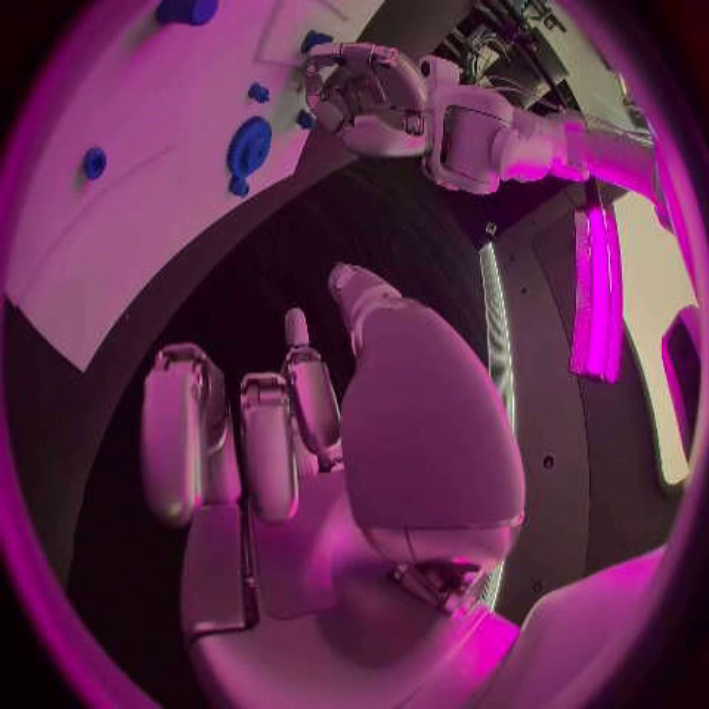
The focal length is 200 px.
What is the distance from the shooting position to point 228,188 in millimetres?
183

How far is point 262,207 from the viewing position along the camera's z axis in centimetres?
30.8

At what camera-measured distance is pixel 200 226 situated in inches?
7.06

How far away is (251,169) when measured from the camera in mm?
175

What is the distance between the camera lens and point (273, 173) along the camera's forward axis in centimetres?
25.3

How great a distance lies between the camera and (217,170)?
148 millimetres

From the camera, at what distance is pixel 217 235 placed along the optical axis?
236 mm

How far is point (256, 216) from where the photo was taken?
311 mm

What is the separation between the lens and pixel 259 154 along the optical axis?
0.549 feet
